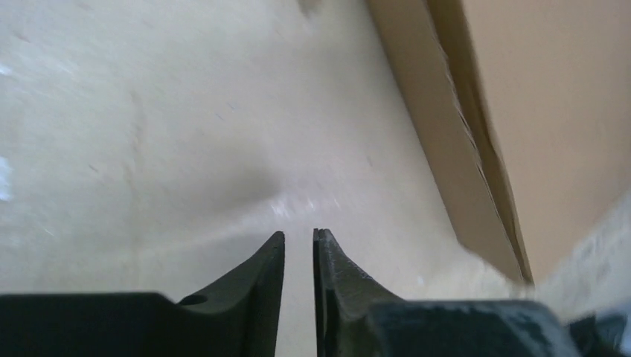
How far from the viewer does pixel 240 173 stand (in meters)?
0.165

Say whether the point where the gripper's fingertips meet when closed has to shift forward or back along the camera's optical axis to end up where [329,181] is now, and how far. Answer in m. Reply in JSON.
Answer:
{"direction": "forward", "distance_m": 0.041}

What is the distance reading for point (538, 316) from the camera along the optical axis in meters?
0.035

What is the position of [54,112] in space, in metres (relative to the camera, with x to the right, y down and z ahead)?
(-0.106, -0.027, 0.127)

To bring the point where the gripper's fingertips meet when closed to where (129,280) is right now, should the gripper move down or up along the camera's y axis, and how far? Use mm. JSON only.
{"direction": "down", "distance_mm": 25}

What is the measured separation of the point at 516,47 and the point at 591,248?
0.330 m

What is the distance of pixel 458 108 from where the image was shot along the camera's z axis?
16.0cm

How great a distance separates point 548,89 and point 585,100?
3.9 cm

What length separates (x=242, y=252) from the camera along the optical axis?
0.584ft

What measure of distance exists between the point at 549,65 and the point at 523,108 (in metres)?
0.028

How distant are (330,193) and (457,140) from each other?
0.077 m

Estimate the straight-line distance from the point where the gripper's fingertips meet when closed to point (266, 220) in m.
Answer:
0.038

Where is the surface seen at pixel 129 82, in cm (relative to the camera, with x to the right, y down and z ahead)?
(-8.1, -4.1, 13.5)

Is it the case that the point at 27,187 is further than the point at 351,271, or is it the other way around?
the point at 27,187

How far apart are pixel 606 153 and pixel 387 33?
0.164 meters

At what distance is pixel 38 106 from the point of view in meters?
0.124

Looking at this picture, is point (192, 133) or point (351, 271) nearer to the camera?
point (351, 271)

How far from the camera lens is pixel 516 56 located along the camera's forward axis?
14.8 cm

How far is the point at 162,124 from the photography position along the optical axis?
14.4 cm

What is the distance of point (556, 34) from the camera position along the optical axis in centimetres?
16.0

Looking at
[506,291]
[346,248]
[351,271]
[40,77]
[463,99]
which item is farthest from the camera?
[506,291]

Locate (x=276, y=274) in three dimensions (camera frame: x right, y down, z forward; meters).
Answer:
(-0.013, 0.028, 0.095)

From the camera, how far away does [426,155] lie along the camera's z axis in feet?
0.697

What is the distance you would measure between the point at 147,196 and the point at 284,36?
0.329 ft

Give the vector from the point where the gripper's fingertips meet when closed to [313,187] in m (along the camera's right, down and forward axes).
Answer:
(0.004, -0.020, 0.037)

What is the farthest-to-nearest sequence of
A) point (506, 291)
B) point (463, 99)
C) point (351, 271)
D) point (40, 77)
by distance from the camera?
point (506, 291) → point (463, 99) → point (40, 77) → point (351, 271)

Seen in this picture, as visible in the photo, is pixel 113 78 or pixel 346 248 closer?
pixel 113 78
